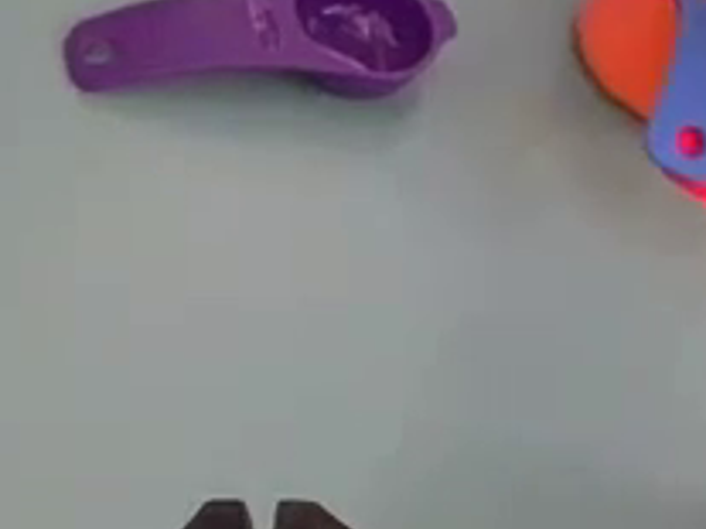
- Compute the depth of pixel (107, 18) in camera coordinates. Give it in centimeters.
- Approx. 36.7 cm.
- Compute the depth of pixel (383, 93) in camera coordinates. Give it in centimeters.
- Approx. 39.2 cm.
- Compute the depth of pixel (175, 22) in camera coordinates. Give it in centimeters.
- Approx. 37.1 cm.
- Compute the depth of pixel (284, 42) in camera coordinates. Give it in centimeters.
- Approx. 37.5 cm.
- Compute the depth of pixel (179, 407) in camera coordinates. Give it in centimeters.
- Approx. 30.4 cm.
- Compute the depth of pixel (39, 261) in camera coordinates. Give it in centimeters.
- Approx. 31.4 cm.
